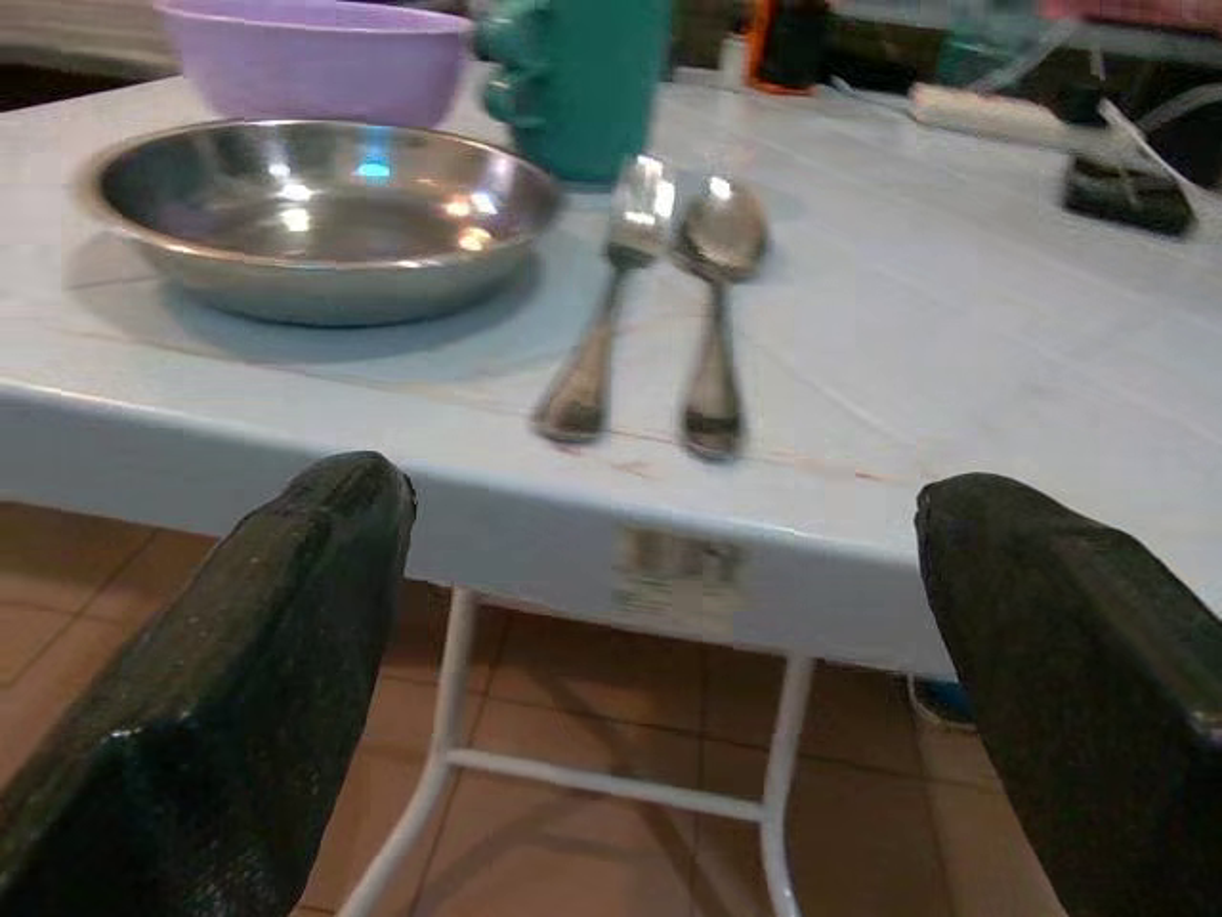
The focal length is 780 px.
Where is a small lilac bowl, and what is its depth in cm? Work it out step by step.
Location: (264, 58)
Edges: (180, 54), (462, 67)
Span in the image = sqrt((462 - 180)^2 + (67 - 54)^2) = 282 px
Physical span ≈ 12.3 cm
Depth = focal length * physical span / span in the image = 780 * 12.3 / 282 = 34.0 cm
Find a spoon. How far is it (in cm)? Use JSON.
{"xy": [569, 415], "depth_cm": 21.8}
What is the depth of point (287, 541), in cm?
7.1
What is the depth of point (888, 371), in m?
0.270
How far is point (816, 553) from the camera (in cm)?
19.3
